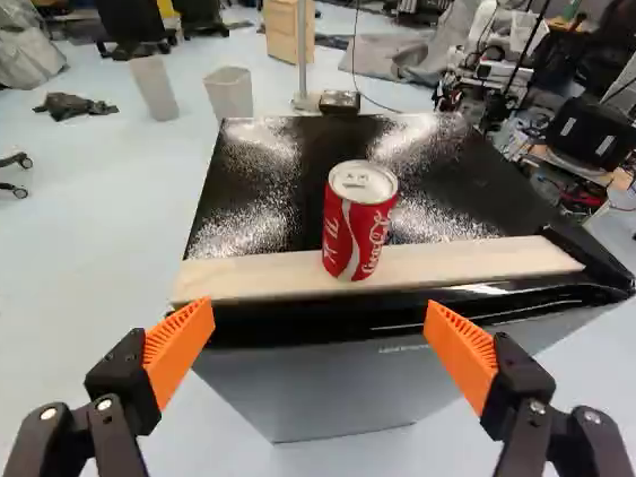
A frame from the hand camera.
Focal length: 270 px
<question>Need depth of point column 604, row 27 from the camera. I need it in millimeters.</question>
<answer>Close to 1684 mm.</answer>
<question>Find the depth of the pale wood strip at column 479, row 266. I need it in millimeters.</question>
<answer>Roughly 284 mm from the viewpoint.</answer>
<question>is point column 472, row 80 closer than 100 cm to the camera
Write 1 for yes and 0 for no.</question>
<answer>0</answer>
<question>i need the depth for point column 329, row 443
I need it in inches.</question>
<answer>I'd estimate 31.8 in.</answer>
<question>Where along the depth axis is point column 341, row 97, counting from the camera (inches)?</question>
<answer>It's 94.1 in away.</answer>
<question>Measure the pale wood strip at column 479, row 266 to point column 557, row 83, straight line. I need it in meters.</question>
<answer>Close to 3.197 m.</answer>
